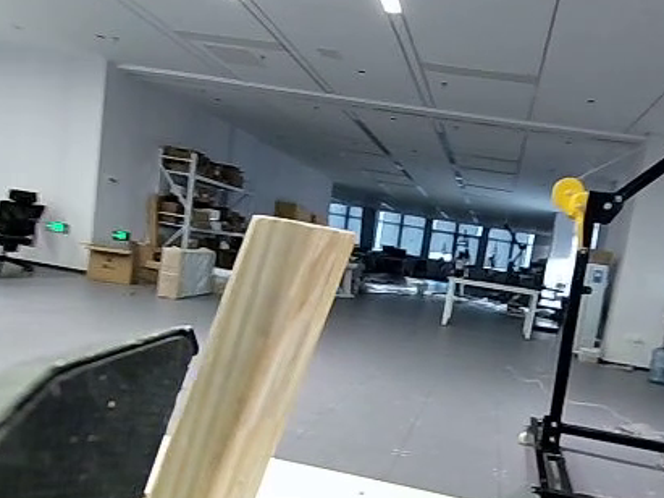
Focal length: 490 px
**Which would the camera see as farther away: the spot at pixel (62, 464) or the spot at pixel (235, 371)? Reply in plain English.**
The spot at pixel (235, 371), by depth.

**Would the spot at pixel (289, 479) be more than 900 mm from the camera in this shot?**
no

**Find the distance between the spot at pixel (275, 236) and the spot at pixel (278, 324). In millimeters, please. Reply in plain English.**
roughly 23 mm

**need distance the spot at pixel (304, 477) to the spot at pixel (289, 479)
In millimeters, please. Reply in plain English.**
About 15 mm.

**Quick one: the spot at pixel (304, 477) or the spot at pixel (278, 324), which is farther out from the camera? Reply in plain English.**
The spot at pixel (304, 477) is deeper.

